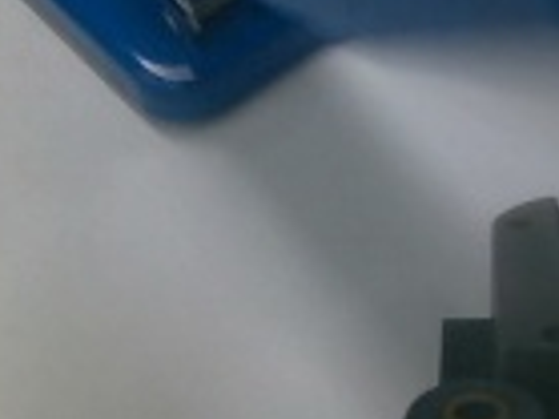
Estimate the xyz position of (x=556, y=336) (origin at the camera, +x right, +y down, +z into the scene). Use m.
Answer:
(0.025, 0.012, 0.077)

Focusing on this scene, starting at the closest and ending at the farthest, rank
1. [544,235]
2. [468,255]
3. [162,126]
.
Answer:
[544,235] → [468,255] → [162,126]

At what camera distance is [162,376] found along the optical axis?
0.136m

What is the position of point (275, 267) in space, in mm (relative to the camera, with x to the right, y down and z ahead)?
(0, 9, 141)

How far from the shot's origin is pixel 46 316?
0.144 meters

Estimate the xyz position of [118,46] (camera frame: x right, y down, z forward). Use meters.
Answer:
(-0.025, -0.027, 0.155)

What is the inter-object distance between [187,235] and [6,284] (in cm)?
2.8

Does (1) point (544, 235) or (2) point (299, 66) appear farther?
(2) point (299, 66)

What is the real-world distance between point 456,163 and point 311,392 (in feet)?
0.147

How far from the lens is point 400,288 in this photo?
0.136 metres

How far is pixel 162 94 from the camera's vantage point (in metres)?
0.151

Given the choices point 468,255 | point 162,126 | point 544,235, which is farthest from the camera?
point 162,126

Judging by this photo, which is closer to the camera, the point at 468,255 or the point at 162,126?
the point at 468,255

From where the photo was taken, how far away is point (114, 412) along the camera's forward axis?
135 mm

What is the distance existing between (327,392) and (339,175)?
37 millimetres

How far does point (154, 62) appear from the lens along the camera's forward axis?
5.94 inches

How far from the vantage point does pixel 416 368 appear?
130 millimetres

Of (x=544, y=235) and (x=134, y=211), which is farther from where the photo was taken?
(x=134, y=211)

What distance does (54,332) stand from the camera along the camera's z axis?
142mm

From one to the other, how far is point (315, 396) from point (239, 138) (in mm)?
47

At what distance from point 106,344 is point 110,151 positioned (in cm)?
3.4

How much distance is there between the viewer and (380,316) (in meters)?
0.135

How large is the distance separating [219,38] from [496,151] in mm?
50
